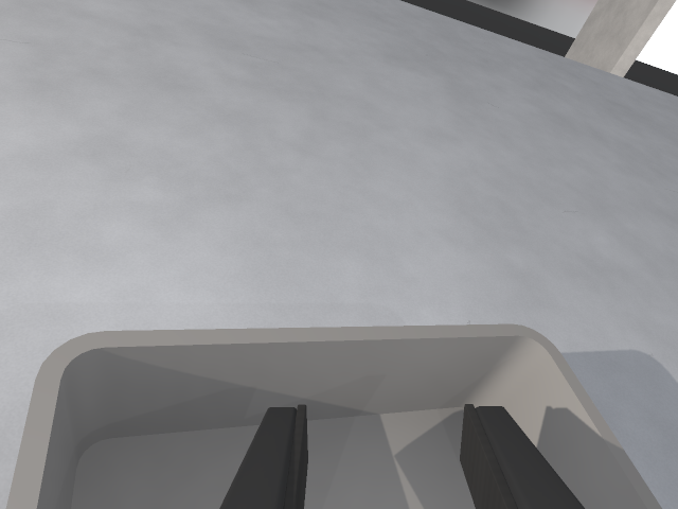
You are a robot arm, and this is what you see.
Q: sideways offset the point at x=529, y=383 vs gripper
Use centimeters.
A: right by 4.7 cm
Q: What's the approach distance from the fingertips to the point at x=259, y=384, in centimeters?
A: 1.5 cm
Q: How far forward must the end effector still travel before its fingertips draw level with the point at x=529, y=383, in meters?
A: 0.032 m
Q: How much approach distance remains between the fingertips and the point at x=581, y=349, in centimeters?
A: 9.5 cm
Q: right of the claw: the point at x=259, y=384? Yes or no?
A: no
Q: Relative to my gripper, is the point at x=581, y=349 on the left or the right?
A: right
